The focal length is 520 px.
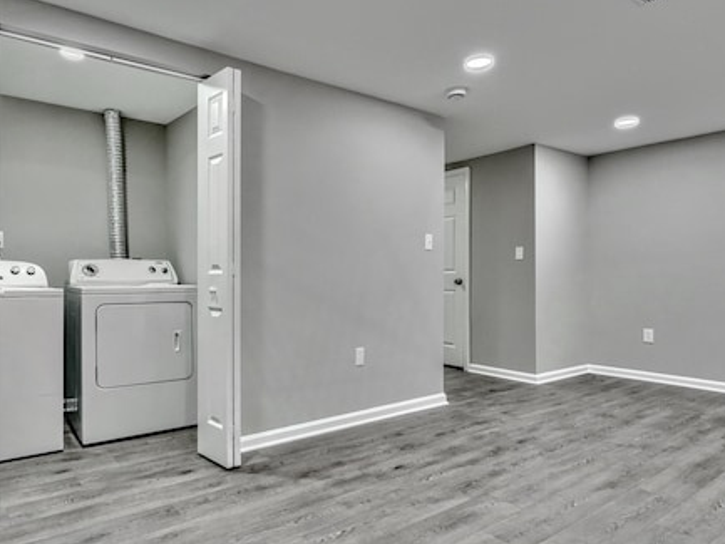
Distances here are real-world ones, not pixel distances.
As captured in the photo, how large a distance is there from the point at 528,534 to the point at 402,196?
7.72 feet

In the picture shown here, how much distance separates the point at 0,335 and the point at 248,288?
53.0 inches

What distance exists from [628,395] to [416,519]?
3.12 metres

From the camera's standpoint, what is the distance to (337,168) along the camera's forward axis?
3417 millimetres

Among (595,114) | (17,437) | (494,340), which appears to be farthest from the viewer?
(494,340)

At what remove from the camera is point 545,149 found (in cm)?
513

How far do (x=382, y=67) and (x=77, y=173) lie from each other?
2.37 m

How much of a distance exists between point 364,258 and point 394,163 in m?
0.76

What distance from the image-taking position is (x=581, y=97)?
3792 millimetres

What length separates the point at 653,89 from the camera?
367 cm

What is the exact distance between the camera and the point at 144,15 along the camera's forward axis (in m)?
2.35

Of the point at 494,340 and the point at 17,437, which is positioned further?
the point at 494,340

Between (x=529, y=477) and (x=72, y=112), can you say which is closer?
(x=529, y=477)

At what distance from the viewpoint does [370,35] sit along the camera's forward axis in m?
2.69

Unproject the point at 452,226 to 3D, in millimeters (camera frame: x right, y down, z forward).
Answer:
(931, -488, 5683)

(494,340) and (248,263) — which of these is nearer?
(248,263)

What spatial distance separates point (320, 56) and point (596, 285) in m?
3.99

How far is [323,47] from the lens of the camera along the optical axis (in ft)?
9.19

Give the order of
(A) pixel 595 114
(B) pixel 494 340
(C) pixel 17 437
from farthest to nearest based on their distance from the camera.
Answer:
(B) pixel 494 340, (A) pixel 595 114, (C) pixel 17 437

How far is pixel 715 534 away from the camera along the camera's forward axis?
7.33ft

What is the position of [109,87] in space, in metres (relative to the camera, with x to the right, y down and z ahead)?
(-1.70, -1.24, 3.26)

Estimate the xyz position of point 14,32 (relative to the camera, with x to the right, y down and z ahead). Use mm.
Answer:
(-1556, -1074, 2106)

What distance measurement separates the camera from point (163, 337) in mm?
3210
